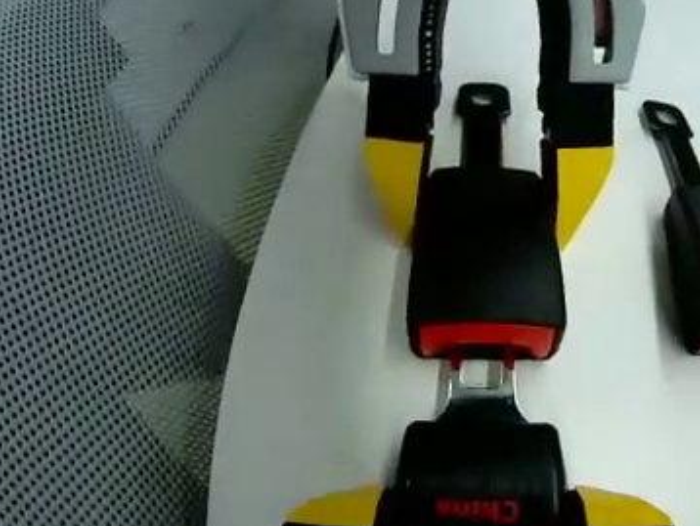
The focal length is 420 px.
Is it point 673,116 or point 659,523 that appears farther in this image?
point 673,116

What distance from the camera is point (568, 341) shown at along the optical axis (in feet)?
0.455

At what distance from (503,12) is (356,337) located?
279mm

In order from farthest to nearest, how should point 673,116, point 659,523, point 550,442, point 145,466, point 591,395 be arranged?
point 673,116
point 145,466
point 591,395
point 550,442
point 659,523

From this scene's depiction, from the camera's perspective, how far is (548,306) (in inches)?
4.72

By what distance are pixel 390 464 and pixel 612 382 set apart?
88 millimetres

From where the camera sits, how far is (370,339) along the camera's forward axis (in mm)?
159

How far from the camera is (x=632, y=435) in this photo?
0.114m

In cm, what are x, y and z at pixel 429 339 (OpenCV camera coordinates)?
(2.6, 2.5, 13.2)

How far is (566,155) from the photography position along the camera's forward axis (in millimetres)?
129

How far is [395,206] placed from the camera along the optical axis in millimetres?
159

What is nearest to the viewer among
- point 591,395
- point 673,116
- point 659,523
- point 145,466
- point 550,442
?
point 659,523

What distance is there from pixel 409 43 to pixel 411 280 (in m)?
0.081

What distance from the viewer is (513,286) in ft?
0.411

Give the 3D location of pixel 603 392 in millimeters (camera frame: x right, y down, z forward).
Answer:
(91, 48, 126)

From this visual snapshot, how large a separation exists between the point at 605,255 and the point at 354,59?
0.129m

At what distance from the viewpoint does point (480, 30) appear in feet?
0.854

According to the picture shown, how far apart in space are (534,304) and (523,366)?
31mm

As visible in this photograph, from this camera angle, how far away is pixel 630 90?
0.202 m

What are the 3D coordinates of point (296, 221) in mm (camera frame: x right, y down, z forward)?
(-26, -19, 197)

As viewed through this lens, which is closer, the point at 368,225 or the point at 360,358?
the point at 360,358

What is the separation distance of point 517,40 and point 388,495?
0.941ft

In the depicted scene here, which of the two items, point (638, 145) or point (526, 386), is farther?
point (638, 145)
